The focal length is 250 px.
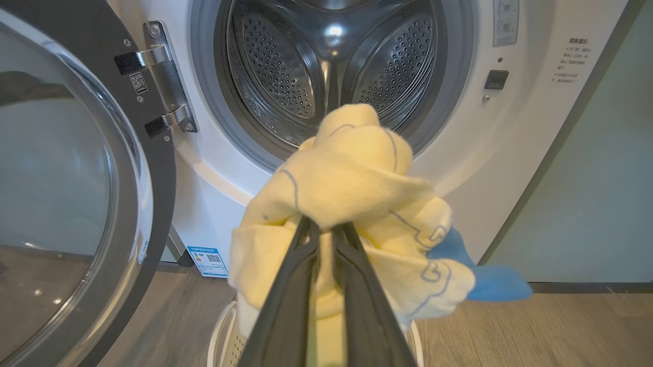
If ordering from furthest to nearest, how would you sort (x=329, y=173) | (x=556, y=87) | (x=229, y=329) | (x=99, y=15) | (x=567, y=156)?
1. (x=229, y=329)
2. (x=567, y=156)
3. (x=556, y=87)
4. (x=99, y=15)
5. (x=329, y=173)

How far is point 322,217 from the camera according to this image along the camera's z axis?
7.8 cm

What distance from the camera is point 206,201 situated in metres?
0.426

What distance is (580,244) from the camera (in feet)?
1.415

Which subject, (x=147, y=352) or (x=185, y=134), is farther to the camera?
(x=147, y=352)

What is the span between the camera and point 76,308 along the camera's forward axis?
21.8 centimetres

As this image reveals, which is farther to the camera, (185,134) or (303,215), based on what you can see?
(185,134)

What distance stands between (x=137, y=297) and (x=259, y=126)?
281mm

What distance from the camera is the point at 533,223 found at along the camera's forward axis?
0.404 meters

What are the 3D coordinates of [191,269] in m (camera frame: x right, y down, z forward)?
(-0.352, 0.236, 0.657)

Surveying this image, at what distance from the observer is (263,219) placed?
0.097m

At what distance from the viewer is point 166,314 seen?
22.26 inches

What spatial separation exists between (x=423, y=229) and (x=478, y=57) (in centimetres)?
25.9

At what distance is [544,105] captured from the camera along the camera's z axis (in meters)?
0.282

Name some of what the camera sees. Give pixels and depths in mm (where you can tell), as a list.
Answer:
- open drum (331, 61)
- clothes (352, 173): 79 mm

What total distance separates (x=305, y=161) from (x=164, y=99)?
304 millimetres

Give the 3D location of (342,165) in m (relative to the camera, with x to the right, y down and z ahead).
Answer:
(0.006, -0.005, 0.080)

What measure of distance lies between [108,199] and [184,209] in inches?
7.65
